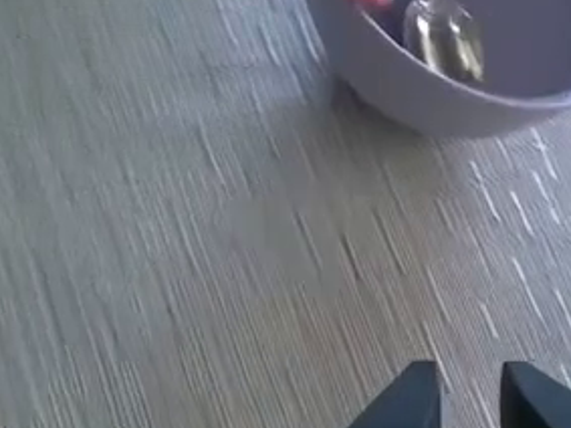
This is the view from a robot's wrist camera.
**Question:** In the actual world, pixel (186, 93) is how far from the lavender bowl @ (545, 11)? (Unit: millimeters)
**Answer:** 169 mm.

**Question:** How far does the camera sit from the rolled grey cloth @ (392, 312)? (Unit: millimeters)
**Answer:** I don't see a rolled grey cloth.

**Question:** Tell me the distance from the viewpoint to pixel (487, 241). (Unit: millimeters)
**Answer:** 305 mm.

